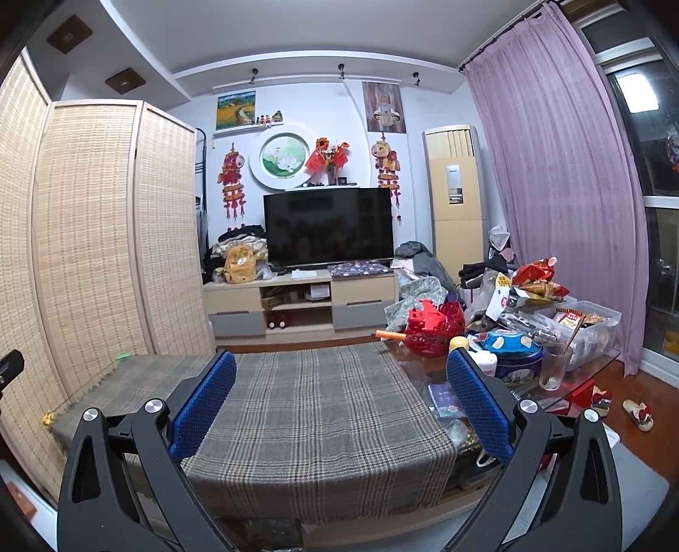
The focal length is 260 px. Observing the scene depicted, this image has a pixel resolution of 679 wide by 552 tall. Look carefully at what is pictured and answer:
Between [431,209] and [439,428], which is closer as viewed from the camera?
[439,428]

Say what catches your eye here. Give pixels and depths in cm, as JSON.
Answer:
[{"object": "red basket", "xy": [433, 327], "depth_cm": 71.3}]

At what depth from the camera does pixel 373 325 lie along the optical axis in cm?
189.9

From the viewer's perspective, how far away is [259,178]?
7.114ft

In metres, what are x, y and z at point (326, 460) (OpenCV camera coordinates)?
(-0.022, 0.314, 0.378)

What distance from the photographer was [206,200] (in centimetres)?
215.0

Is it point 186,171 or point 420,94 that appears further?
point 420,94

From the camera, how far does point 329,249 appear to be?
7.085 ft

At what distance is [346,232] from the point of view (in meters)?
2.166

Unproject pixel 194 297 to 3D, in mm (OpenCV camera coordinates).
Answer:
(-785, 97, 1265)

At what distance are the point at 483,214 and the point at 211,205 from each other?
7.776ft

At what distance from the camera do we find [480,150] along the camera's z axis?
5.821ft

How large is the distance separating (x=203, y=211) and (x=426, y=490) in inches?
96.35

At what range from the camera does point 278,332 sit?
73.91 inches

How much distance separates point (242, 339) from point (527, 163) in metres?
2.577

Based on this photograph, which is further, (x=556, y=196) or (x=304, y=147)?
(x=304, y=147)

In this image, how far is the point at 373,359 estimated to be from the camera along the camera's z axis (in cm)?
75.9

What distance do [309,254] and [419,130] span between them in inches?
65.31
